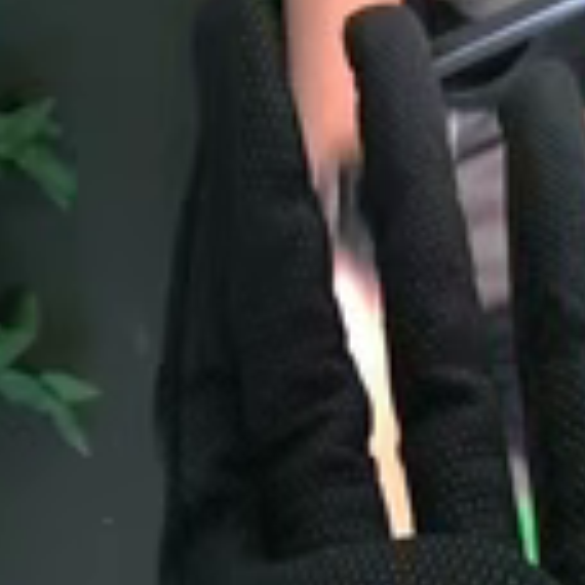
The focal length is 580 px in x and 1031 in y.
Pick the farther one: the spot at (69, 192) or the spot at (125, 192).
Answer: spot at (125, 192)
Quick one: the spot at (43, 12) or the spot at (177, 202), which is farther out from the camera?
Answer: spot at (177, 202)
How far off is the spot at (79, 423) from the spot at (177, 202)? (in millimeters)
Answer: 105
camera to the spot at (7, 366) distance pls
(in millimeters)
Answer: 214
how far is it the spot at (7, 366) to the spot at (69, 192)
(in millimeters)
Answer: 53
Checking: how far is the spot at (79, 423) from my camera right now? (in millimeters)
Answer: 245
What's the z-distance of the spot at (74, 484) from the camera? (in millimeters)
Answer: 239
The spot at (125, 192) to the spot at (43, 12), how far? (in millimeters)
Answer: 56
